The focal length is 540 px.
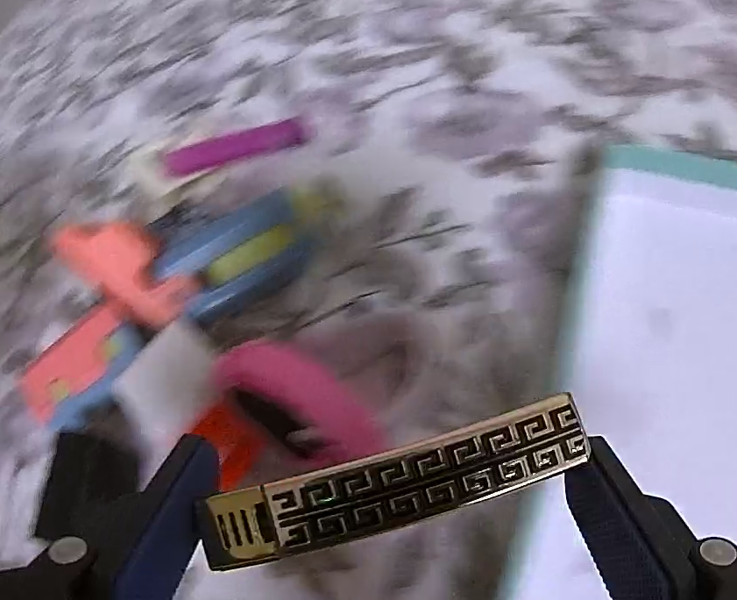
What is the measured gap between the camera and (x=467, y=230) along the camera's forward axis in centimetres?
23.6

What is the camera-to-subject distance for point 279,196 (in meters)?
0.232

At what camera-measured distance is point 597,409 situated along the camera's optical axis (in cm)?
18.2

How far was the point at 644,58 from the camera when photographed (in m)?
0.260

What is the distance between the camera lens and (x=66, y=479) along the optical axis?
18.2 cm

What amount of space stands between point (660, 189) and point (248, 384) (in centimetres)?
18.6

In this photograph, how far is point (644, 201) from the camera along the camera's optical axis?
215 mm

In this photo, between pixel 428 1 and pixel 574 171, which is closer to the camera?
pixel 574 171

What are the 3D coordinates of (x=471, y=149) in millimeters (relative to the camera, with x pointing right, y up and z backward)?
(51, 75, -257)

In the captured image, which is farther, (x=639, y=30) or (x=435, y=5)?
(x=435, y=5)

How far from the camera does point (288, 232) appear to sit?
23.3 centimetres

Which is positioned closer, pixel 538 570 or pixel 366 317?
pixel 538 570

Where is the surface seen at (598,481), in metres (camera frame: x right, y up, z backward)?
(0.044, -0.035, -0.094)

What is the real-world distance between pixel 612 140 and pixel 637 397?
0.430 ft

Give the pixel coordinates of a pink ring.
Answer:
[299, 379]

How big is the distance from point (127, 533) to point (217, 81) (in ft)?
1.089

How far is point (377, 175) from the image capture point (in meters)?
0.264

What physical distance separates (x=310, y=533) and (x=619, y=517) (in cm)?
5.8

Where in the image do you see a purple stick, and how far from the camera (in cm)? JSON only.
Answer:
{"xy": [237, 146], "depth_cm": 27.1}
